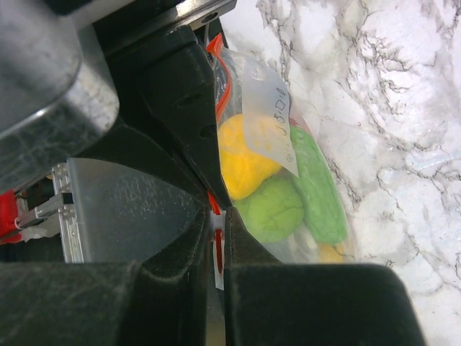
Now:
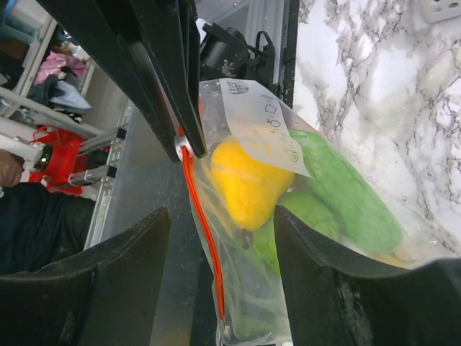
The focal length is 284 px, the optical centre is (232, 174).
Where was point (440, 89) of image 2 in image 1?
[357, 28]
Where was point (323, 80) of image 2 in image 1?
[257, 45]
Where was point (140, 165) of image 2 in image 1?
[97, 181]
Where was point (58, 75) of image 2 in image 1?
out of view
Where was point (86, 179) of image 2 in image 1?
[38, 216]
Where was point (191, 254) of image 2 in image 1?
hidden
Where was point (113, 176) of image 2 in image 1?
[71, 202]
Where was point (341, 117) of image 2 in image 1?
[286, 74]
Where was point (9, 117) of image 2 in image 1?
out of view
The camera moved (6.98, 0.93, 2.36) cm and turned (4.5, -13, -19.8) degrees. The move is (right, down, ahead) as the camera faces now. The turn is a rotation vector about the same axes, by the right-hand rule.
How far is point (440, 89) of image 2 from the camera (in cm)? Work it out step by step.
Same point in image 1: (357, 28)
Lens distortion: small
Corrected for the turn = (357, 28) rotated by (-4.5, 13, 19.8) degrees = (484, 102)
Parallax in x = 484 - 440 = 44 px
Pixels from centre = 484 - 232 = 252 px
Depth = (focal length × move right - pixels from centre × move ahead) / parallax = (284 × 6.98 - 252 × 2.36) / 44 = (1982.32 - 594.72) / 44 = 1387.6 / 44 = 31.5 cm
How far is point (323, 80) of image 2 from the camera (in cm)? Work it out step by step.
Same point in image 1: (257, 45)
Lens distortion: small
Corrected for the turn = (257, 45) rotated by (-4.5, 13, 19.8) degrees = (362, 91)
Parallax in x = 362 - 323 = 39 px
Pixels from centre = 362 - 232 = 130 px
Depth = (focal length × move right - pixels from centre × move ahead) / parallax = (284 × 6.98 - 130 × 2.36) / 39 = (1982.32 - 306.8) / 39 = 1675.52 / 39 = 43.0 cm
